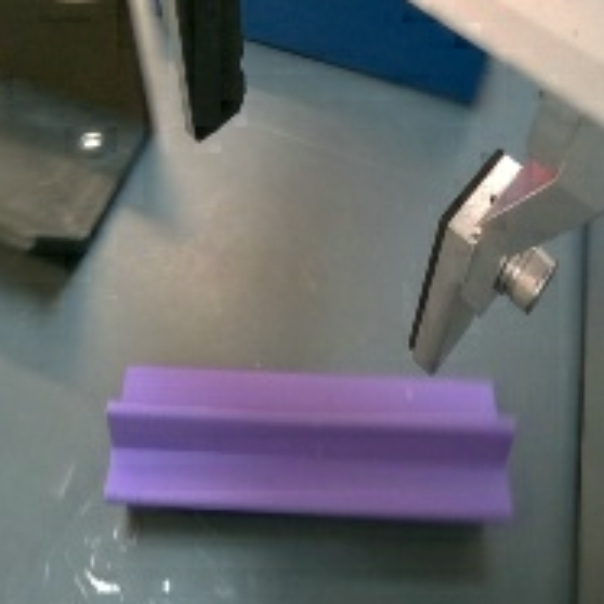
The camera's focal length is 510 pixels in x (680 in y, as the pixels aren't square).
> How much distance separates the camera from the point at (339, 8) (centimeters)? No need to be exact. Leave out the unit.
31
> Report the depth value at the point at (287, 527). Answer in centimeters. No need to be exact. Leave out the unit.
21
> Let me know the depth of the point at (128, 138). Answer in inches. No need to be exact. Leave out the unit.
11
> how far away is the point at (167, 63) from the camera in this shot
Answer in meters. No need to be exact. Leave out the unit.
0.33
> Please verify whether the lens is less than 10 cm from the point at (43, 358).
no
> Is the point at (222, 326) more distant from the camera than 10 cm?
yes
